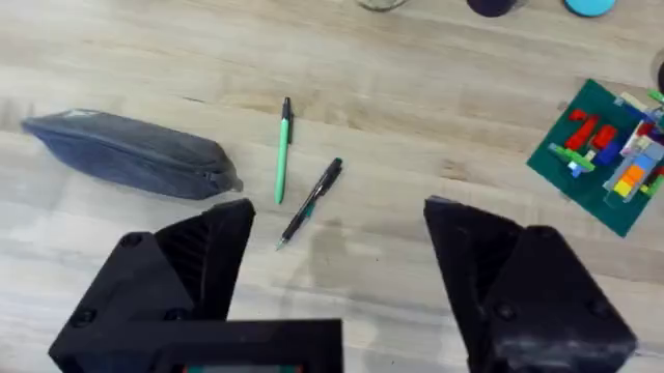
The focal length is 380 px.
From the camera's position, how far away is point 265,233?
0.499 metres

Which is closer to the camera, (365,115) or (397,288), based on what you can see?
(397,288)

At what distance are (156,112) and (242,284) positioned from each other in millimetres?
262

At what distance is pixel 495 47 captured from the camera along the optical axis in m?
0.546

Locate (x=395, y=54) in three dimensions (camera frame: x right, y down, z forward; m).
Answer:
(0.084, -0.181, 0.541)

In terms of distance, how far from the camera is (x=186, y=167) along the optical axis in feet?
1.398

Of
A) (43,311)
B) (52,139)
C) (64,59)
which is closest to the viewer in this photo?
(52,139)

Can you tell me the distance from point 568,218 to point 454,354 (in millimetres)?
236

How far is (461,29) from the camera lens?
54.9cm

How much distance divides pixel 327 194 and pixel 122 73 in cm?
33.1

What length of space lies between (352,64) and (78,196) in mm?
409

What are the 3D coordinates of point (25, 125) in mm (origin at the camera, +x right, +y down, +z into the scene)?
(-348, -62, 424)

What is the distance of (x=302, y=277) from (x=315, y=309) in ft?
0.144

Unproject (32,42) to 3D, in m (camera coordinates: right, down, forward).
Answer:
(-0.425, -0.194, 0.531)

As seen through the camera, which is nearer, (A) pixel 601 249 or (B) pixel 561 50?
(A) pixel 601 249

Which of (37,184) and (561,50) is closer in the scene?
(37,184)

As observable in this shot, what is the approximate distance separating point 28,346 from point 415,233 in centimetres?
50.6

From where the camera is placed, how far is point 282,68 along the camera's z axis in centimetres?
53.4

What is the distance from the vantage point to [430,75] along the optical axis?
537mm

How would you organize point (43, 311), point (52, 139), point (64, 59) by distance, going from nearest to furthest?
point (52, 139), point (43, 311), point (64, 59)

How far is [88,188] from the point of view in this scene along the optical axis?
50.2 cm

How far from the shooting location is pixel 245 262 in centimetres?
49.2

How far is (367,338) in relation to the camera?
48.1 centimetres
